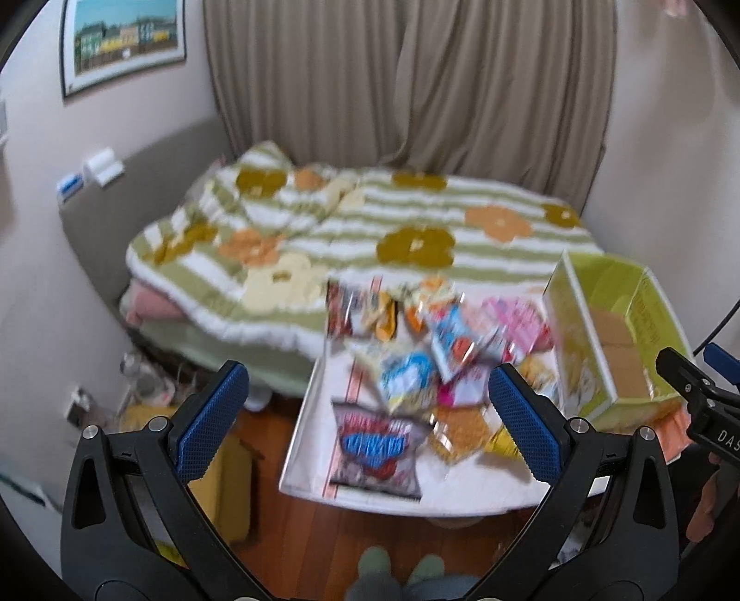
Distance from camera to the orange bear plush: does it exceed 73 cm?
not in frame
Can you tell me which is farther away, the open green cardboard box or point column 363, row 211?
point column 363, row 211
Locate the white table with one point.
column 315, row 416
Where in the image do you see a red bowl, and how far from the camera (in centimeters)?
not in the image
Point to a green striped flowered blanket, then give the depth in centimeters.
column 352, row 231, 103.6 cm
